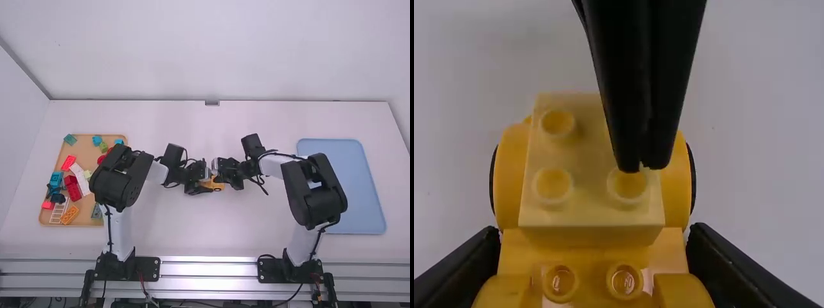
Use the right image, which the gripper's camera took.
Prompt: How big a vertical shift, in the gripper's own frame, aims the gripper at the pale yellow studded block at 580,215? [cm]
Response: Up 2.7 centimetres

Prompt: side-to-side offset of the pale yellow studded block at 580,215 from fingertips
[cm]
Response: Left 0.4 centimetres

